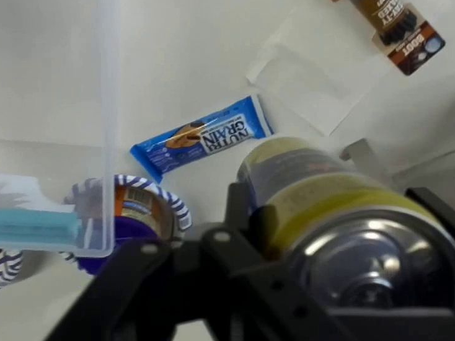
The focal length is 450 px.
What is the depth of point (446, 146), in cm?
52.0
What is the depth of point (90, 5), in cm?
39.4
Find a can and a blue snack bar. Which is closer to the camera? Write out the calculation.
Can: pixel (320, 177), depth ≈ 14.4 cm
Blue snack bar: pixel (202, 135), depth ≈ 46.1 cm
Depths: 14.4 < 46.1
Answer: can
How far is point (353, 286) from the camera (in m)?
0.120
